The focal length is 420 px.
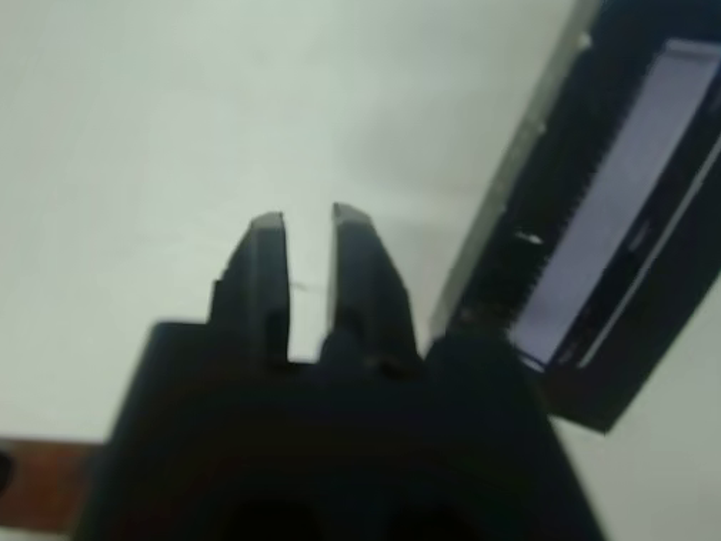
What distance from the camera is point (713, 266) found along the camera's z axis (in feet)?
0.370

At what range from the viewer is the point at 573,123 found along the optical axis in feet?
0.351

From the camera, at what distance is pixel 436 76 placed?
0.132m

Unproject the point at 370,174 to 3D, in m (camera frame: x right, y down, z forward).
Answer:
(0.003, -0.033, 0.146)

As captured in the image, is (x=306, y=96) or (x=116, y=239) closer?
(x=306, y=96)

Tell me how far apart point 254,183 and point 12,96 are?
0.115 metres

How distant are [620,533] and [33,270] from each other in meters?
0.274

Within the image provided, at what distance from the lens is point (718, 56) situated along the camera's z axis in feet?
0.319

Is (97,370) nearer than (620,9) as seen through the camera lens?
No

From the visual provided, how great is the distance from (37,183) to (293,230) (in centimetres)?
12.1

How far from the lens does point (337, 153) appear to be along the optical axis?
145mm

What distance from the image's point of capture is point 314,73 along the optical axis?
0.450 feet

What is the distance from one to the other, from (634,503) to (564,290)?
104 millimetres

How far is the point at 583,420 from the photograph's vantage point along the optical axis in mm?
131

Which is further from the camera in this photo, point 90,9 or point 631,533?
point 631,533

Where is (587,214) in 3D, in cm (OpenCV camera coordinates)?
(5.6, -1.4, 11.3)

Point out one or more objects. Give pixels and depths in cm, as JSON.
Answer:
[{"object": "lid", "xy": [633, 193], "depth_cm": 10.9}]

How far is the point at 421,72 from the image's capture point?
13.2 centimetres
